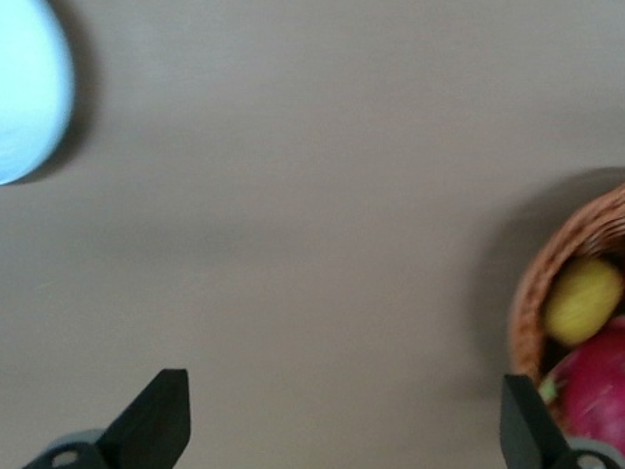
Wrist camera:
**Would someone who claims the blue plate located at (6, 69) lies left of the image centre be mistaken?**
No

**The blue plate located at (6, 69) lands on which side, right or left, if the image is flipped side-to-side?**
Right

